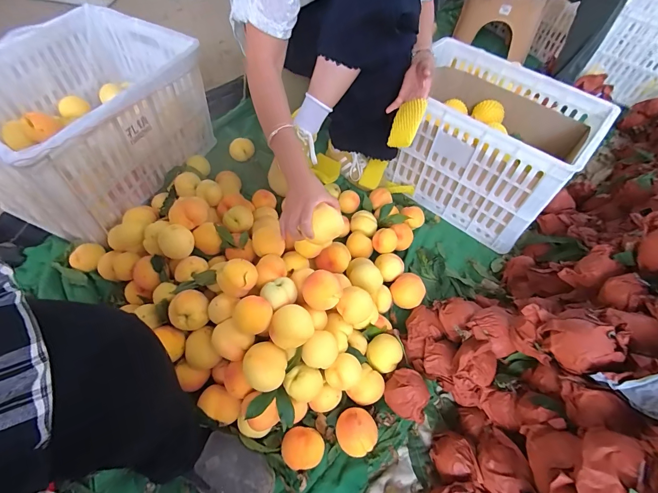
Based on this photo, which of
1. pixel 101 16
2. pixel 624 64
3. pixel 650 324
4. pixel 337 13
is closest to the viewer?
pixel 650 324

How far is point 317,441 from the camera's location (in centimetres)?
57.7

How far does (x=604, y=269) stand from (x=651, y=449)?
35.7 centimetres

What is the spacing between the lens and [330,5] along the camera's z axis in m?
0.64

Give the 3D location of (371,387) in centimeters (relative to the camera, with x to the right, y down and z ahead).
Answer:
(8.0, 26.2, 62.9)

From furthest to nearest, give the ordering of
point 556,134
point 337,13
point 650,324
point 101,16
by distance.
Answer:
point 556,134 > point 101,16 > point 337,13 > point 650,324

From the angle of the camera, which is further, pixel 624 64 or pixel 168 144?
pixel 624 64

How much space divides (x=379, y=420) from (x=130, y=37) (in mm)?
1123

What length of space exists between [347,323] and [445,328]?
0.701 feet

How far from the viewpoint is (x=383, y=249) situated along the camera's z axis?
0.83 meters

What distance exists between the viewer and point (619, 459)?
416 mm

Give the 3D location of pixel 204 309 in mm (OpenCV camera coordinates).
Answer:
(-230, 117, 625)

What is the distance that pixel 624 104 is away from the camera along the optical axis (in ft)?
4.80

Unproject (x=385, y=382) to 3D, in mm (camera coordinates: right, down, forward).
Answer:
(113, 269, 667)

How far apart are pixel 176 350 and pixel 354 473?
391 mm

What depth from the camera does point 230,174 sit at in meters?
0.97

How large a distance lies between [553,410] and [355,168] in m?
0.75

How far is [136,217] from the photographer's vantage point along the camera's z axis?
0.73 metres

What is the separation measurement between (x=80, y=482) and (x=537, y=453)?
0.72 m

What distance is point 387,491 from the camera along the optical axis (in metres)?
0.58

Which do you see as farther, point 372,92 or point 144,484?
point 372,92

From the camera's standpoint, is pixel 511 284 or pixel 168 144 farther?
pixel 168 144

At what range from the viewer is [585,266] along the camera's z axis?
2.245ft
